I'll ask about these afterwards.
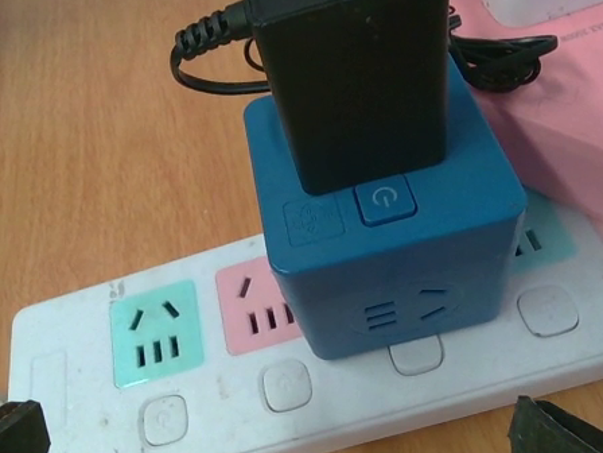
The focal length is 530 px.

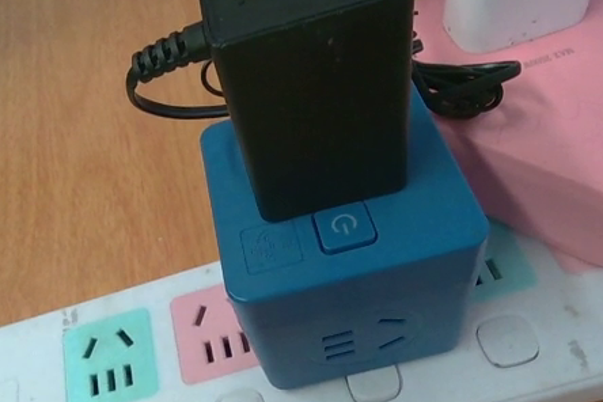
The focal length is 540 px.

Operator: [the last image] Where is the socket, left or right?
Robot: left
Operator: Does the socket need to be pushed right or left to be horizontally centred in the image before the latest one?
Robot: right
